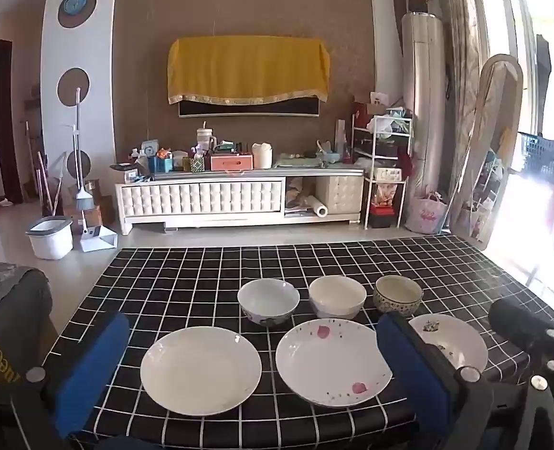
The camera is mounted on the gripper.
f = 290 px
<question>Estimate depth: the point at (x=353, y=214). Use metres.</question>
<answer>It's roughly 2.177 metres from the lens.</answer>
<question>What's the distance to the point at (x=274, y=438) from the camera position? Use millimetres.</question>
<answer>Roughly 309 millimetres from the viewpoint.</answer>
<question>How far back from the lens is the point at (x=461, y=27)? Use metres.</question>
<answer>1.510 metres, roughly.</answer>
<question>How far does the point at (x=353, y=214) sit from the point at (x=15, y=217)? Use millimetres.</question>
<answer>3365 millimetres</answer>
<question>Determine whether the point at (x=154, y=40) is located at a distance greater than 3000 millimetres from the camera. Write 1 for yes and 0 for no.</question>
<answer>0</answer>
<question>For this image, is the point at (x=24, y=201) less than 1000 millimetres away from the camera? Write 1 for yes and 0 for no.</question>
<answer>0</answer>
